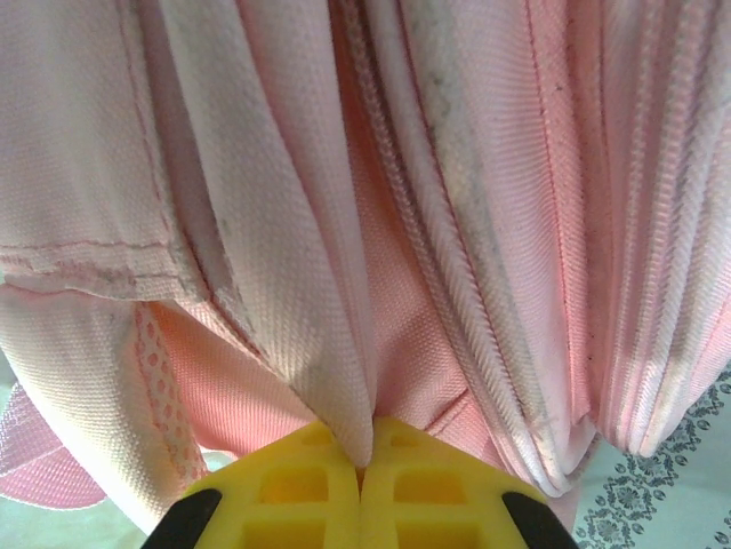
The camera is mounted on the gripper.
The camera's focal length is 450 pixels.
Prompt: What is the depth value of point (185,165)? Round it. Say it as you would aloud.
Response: Three inches

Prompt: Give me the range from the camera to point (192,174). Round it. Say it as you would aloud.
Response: Three inches

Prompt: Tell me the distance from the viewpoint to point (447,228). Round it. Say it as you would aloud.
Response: Three inches

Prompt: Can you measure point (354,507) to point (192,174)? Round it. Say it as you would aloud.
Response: Two inches

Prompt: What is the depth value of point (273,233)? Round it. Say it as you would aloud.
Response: Three inches

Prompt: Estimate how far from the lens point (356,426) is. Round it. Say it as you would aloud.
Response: Three inches

